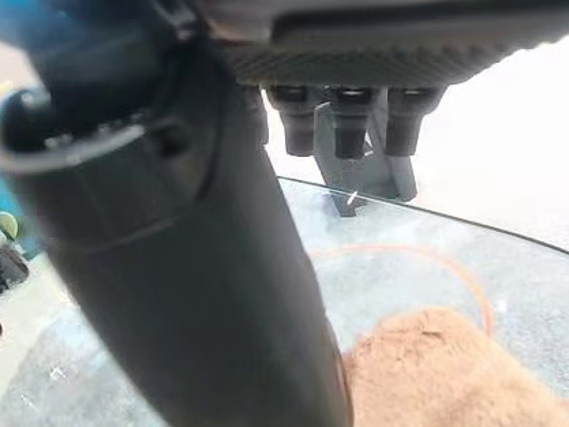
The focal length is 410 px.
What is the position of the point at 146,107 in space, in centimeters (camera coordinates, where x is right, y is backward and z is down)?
(-1.7, -5.3, -1.4)

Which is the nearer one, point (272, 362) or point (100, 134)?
point (100, 134)

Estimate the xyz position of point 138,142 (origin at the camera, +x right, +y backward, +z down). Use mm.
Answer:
(-18, -52, -9)

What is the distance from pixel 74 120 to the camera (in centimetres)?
5.5

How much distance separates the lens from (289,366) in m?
0.08

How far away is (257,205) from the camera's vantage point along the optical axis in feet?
0.22

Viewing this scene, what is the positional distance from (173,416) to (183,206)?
0.04m

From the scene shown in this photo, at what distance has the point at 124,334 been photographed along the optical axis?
0.07 meters

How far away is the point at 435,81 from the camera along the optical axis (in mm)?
76

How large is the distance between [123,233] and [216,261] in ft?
0.04

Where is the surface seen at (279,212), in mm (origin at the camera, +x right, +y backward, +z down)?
(-1, -72, 0)

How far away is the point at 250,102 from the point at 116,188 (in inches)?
1.26

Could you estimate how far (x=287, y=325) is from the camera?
0.07 m

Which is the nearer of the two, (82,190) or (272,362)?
(82,190)

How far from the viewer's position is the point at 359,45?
0.06m

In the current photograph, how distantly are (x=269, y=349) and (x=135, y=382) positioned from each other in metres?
0.02

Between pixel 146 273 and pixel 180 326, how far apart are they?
1.1 cm

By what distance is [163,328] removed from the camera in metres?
0.06

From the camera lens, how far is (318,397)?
85mm

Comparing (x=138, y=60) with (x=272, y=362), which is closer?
(x=138, y=60)
